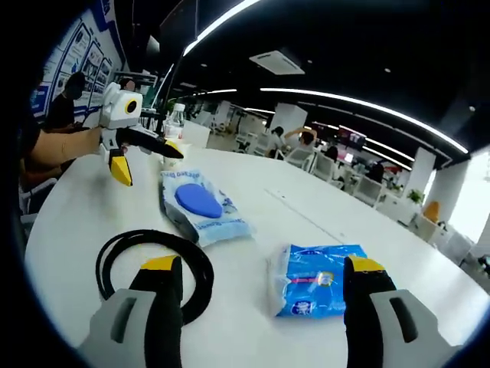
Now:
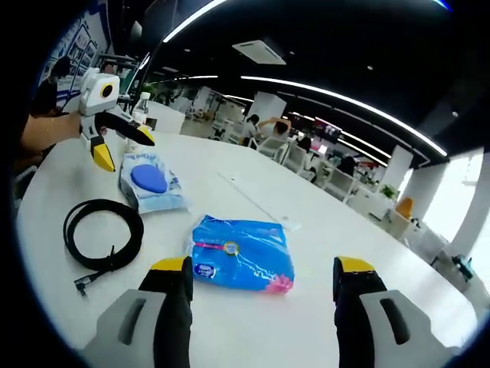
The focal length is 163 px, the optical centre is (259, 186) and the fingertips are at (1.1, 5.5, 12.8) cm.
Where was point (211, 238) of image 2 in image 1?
[305, 271]
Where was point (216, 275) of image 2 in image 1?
[313, 311]
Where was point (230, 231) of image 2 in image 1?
[326, 261]
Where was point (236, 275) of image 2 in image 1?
[330, 306]
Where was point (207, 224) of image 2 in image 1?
[300, 256]
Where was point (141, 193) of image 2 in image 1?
[196, 220]
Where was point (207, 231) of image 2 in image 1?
[302, 264]
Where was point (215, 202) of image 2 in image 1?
[276, 225]
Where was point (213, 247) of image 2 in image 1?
[308, 280]
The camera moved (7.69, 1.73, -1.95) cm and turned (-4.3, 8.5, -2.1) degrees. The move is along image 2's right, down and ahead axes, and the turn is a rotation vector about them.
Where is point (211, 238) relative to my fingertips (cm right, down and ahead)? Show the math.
Match in image 1: (305, 271)
Lens distortion: too large to triangulate
Depth ≈ 17.3 cm
Right of the camera ≈ -5.4 cm
Down from the camera ≈ 5.9 cm
Offset = (right, down, depth) - fingertips = (-5.4, 5.9, 17.3) - (1.1, 5.5, 12.8) = (-6.5, 0.4, 4.5) cm
Between the fingers? no
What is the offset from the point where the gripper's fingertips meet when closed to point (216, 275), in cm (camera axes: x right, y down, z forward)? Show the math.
Match in image 1: (313, 311)
Lens distortion: too large to triangulate
Depth ≈ 15.5 cm
Right of the camera ≈ -4.7 cm
Down from the camera ≈ 9.7 cm
Offset = (right, down, depth) - fingertips = (-4.7, 9.7, 15.5) - (1.1, 5.5, 12.8) = (-5.8, 4.2, 2.7) cm
Between the fingers? no
